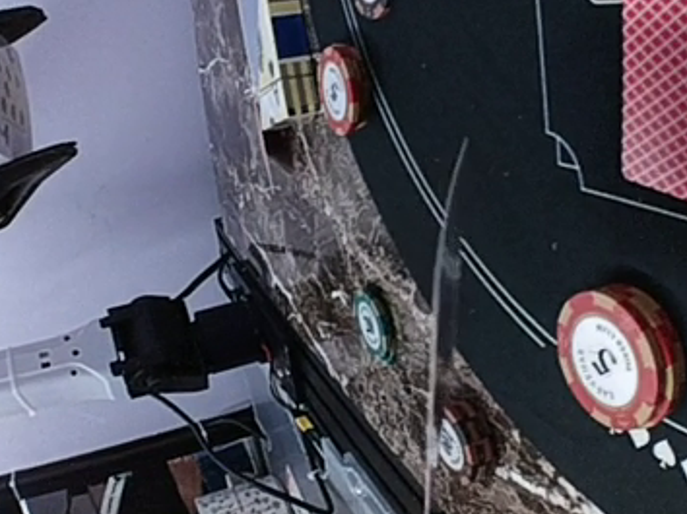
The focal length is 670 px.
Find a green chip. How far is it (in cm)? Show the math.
Position in the image: (373, 319)
Edge pixels: (365, 288), (384, 361)
Span in the image = sqrt((384 - 365)**2 + (361 - 288)**2) = 75 px
Actual span ~ 4.0 cm
Distance from the camera = focal length * actual span / span in the image = 670 * 4.0 / 75 = 35.7 cm
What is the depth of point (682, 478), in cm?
16.3
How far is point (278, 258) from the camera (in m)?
0.526
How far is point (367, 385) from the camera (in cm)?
39.4
